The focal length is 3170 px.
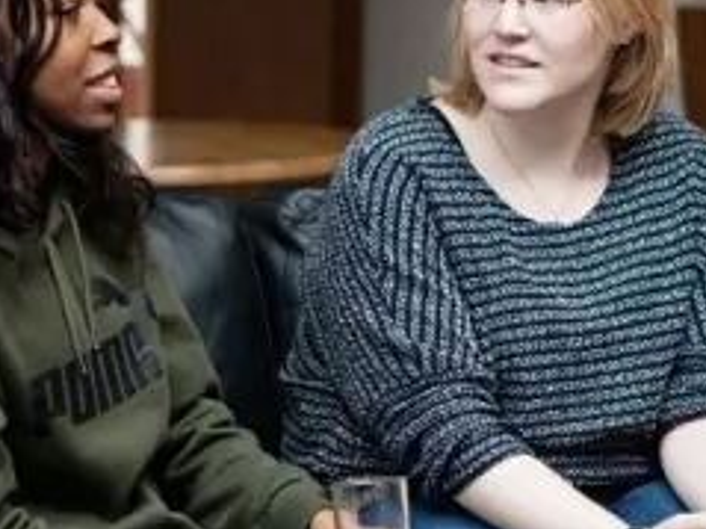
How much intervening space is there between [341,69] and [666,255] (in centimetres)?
439

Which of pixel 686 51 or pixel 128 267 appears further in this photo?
pixel 686 51

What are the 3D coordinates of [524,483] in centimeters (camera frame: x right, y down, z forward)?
(16, 21, 299)

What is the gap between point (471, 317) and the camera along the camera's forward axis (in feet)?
10.1

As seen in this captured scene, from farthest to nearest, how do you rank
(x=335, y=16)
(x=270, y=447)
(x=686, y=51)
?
(x=335, y=16) → (x=686, y=51) → (x=270, y=447)

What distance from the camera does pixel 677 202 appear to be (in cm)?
322

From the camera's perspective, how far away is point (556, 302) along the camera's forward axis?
3099 mm

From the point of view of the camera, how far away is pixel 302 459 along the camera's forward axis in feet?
10.4

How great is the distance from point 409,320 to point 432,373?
0.06 metres

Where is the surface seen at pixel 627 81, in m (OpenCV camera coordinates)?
(0.28, -0.19, 3.22)

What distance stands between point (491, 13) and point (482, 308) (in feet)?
0.95

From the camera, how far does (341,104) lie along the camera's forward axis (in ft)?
24.7

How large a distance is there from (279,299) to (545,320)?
42 cm

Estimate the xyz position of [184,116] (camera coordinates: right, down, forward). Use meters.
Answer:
(-0.40, -0.35, 7.55)

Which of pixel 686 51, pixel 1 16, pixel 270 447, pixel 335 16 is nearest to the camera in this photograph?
pixel 1 16

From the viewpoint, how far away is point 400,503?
8.56 feet

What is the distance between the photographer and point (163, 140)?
520 cm

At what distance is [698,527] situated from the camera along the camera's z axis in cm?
288

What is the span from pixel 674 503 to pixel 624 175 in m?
0.34

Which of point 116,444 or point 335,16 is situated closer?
point 116,444

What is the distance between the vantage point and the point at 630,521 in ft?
10.2

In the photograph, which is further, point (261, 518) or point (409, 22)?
point (409, 22)

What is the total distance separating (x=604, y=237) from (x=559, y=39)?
21 cm
